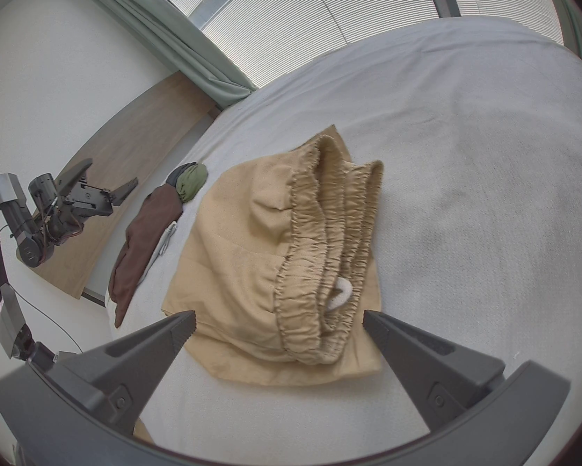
* **nearer of pixel (390, 122) and pixel (234, 129):** Pixel (390, 122).
* **nearer of pixel (351, 214) and pixel (213, 244):** Pixel (351, 214).
* **nearer of pixel (408, 138) and pixel (384, 227):** Pixel (384, 227).
